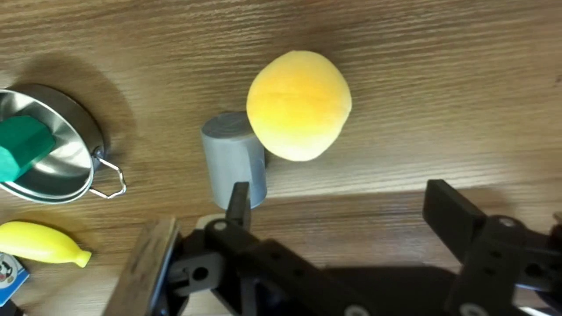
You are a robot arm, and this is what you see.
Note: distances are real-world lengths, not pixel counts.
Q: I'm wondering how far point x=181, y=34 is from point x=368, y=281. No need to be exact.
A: approximately 19 centimetres
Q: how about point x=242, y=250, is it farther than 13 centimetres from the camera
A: no
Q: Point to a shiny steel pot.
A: x=81, y=119
